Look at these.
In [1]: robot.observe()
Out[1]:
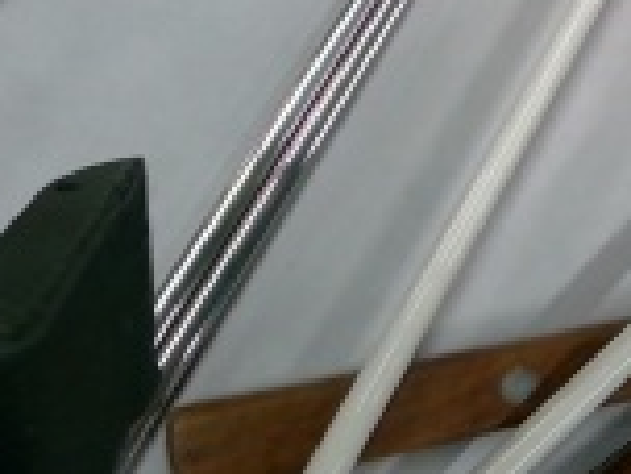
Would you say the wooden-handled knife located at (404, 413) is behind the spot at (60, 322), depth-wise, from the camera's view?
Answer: yes
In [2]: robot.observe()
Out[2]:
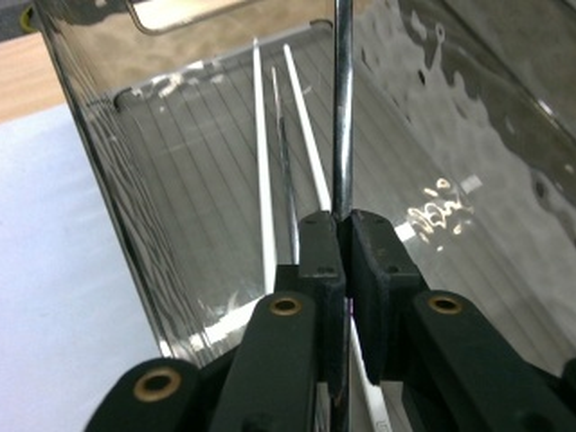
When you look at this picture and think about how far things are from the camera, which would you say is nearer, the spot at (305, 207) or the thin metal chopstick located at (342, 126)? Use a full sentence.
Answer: Weighing the spot at (305, 207) against the thin metal chopstick located at (342, 126) for camera distance, the nearer is the thin metal chopstick located at (342, 126).
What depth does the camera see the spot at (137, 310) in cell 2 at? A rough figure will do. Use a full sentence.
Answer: Looking through the camera, the spot at (137, 310) in cell 2 is about 19cm away.
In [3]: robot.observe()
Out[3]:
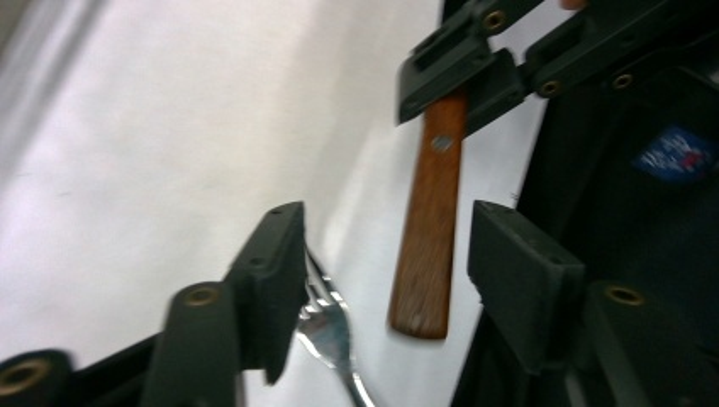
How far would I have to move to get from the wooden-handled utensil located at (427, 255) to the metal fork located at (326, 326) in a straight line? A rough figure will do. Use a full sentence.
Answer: Measured in 3D, the distance from the wooden-handled utensil located at (427, 255) to the metal fork located at (326, 326) is 8cm.
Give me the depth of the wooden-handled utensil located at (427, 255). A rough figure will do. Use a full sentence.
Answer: The estimated depth of the wooden-handled utensil located at (427, 255) from the camera is 11cm.
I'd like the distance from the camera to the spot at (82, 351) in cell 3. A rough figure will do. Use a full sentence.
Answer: The spot at (82, 351) in cell 3 appears at a camera distance of 16cm.
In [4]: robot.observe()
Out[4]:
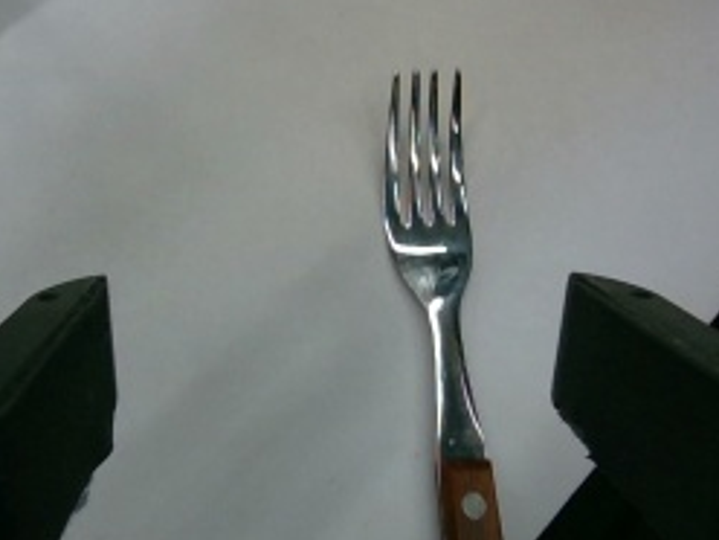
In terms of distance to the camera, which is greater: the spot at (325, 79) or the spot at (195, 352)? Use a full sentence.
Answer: Seen from the camera, of the spot at (325, 79) and the spot at (195, 352) the further one is the spot at (325, 79).
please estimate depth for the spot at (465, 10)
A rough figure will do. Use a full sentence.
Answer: The range from the camera to the spot at (465, 10) is 21cm.
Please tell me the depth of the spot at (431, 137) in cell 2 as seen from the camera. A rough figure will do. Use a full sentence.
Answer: The range from the camera to the spot at (431, 137) in cell 2 is 21cm.
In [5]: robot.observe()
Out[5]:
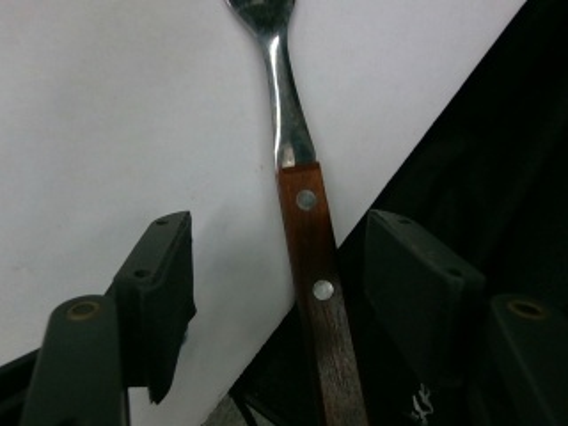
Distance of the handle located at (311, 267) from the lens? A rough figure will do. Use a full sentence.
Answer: As far as I can tell, the handle located at (311, 267) is 10cm from the camera.
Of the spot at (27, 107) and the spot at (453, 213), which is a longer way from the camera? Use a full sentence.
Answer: Between the spot at (27, 107) and the spot at (453, 213), the greater distance from the camera belongs to the spot at (453, 213).
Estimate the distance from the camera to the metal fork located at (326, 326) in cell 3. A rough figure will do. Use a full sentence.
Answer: The estimated depth of the metal fork located at (326, 326) in cell 3 from the camera is 17cm.
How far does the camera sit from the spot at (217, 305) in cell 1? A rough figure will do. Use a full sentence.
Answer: Along the camera's viewing axis, the spot at (217, 305) in cell 1 is 17cm out.
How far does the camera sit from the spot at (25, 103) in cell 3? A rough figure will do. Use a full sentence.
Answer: In camera coordinates, the spot at (25, 103) in cell 3 has a depth of 16cm.
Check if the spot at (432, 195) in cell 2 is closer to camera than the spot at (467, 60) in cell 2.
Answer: no
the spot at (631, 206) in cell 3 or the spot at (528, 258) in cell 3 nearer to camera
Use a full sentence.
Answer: Looking at the spot at (631, 206) in cell 3 and the spot at (528, 258) in cell 3, what sits nearer the lens is the spot at (528, 258) in cell 3.
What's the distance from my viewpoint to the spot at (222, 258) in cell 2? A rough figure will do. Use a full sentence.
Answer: Seen from the camera, the spot at (222, 258) in cell 2 lies at a depth of 19cm.
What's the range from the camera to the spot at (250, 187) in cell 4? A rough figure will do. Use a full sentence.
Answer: Seen from the camera, the spot at (250, 187) in cell 4 lies at a depth of 18cm.
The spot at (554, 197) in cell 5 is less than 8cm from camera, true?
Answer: no
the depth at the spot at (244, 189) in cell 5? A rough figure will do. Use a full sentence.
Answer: The distance from the camera to the spot at (244, 189) in cell 5 is 12cm.
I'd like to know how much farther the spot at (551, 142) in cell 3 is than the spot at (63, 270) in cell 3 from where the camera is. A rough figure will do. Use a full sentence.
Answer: The extra depth of the spot at (551, 142) in cell 3 over the spot at (63, 270) in cell 3 is 7cm.
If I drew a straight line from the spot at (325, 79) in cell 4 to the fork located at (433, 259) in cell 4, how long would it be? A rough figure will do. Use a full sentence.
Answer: From the spot at (325, 79) in cell 4 to the fork located at (433, 259) in cell 4 it is 7cm.
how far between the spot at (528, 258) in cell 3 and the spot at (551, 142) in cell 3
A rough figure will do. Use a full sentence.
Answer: The Euclidean distance from the spot at (528, 258) in cell 3 to the spot at (551, 142) in cell 3 measures 18cm.
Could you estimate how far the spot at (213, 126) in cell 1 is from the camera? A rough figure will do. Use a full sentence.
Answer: From the lens, the spot at (213, 126) in cell 1 is about 17cm away.
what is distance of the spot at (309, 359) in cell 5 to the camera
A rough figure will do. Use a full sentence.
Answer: The distance from the camera to the spot at (309, 359) in cell 5 is 10cm.
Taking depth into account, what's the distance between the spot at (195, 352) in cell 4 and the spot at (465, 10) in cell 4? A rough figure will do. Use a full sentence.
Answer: In the real scene, the spot at (195, 352) in cell 4 and the spot at (465, 10) in cell 4 are separated by 14cm, point to point.
